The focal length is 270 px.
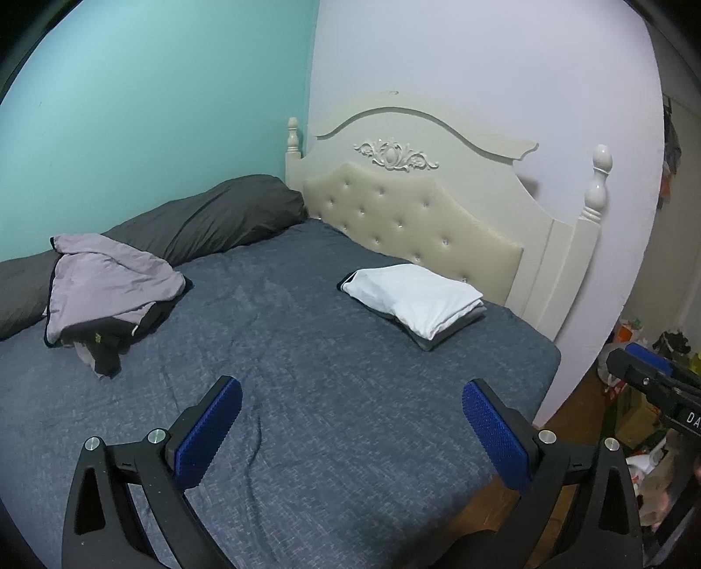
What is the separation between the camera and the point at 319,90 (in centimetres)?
112.5

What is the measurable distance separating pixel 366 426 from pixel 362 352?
0.202 meters

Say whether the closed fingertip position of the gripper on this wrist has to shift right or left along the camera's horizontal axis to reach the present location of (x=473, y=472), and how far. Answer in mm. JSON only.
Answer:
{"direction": "right", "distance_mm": 218}

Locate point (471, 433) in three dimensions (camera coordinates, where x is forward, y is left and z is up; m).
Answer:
(0.436, -0.234, -0.263)

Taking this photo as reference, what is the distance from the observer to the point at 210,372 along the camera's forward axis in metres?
0.549

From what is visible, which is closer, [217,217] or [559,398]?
[559,398]

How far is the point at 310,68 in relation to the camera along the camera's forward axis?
1094mm

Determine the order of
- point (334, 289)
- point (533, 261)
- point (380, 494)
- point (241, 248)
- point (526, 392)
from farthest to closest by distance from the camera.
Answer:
point (241, 248)
point (334, 289)
point (533, 261)
point (526, 392)
point (380, 494)

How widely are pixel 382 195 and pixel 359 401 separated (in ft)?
2.464

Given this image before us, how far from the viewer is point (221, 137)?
1.041m

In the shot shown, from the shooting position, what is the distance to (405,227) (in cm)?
94.3

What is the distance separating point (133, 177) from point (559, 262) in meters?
1.646

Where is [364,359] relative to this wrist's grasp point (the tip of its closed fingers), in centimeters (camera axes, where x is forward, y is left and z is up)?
(49.0, -3.4, -11.1)

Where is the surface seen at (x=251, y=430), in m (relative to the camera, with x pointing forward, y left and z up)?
(0.442, 0.187, -0.252)

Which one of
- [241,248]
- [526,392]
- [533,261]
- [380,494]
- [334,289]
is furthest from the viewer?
[241,248]

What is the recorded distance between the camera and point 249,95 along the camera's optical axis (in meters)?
1.003

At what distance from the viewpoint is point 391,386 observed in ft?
1.807

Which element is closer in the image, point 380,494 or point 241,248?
point 380,494

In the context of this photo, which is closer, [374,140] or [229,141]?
[374,140]

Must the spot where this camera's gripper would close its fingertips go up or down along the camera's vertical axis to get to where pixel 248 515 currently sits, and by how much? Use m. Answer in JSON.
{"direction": "down", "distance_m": 0.309}

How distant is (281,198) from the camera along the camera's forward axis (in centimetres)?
114.2

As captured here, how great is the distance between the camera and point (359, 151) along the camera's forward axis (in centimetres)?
97.6

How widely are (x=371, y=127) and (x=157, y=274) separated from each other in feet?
3.115

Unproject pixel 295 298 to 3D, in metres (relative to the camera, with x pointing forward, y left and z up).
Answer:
(0.824, 0.170, -0.004)

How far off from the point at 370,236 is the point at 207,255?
2.265 feet

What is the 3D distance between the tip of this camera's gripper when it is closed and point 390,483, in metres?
0.364

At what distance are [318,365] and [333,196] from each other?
2.714ft
